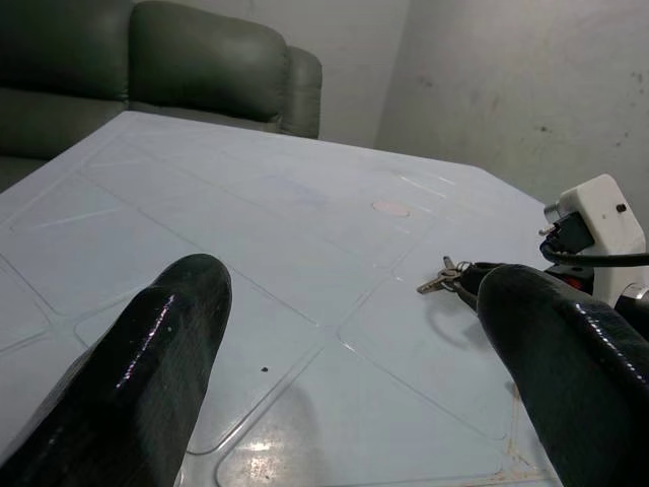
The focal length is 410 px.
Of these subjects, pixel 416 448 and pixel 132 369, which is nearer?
pixel 132 369

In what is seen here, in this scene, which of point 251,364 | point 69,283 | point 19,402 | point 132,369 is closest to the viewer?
point 132,369

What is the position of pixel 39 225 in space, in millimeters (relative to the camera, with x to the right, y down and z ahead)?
(-220, -13, 312)

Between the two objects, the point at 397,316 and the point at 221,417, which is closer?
the point at 221,417

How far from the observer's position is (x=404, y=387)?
9.16 inches

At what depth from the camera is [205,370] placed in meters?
0.09

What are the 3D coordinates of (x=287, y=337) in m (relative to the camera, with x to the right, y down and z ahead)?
(-0.025, 0.058, 0.251)

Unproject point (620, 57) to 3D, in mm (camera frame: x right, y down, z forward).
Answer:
(624, -397, 882)

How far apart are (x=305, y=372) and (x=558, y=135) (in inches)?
39.98

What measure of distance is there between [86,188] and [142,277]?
0.583ft

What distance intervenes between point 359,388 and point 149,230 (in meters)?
0.22

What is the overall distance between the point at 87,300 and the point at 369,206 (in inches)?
14.06

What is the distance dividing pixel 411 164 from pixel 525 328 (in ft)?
2.52

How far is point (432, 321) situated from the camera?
0.30 meters

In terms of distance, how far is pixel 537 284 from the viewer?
3.37 inches

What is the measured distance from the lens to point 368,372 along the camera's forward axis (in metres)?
0.24

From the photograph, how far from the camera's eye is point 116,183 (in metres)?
0.42

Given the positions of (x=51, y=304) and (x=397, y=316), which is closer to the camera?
(x=51, y=304)

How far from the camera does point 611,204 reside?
0.25 meters

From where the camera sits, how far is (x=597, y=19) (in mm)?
933

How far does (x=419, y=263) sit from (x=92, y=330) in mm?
279

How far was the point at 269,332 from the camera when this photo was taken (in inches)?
9.89

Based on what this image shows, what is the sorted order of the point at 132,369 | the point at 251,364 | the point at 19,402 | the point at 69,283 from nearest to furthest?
the point at 132,369
the point at 19,402
the point at 251,364
the point at 69,283
